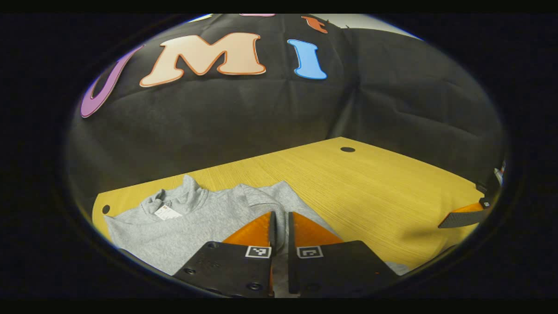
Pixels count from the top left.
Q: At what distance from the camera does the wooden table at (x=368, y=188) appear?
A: Roughly 30.8 cm from the viewpoint.
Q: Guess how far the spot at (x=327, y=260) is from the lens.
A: Around 5.4 cm.
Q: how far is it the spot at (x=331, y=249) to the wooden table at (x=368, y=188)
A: 31.2 cm
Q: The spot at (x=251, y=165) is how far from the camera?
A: Approximately 47.2 cm.
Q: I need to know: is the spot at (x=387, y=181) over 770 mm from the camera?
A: no
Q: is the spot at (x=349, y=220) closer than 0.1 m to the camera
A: no
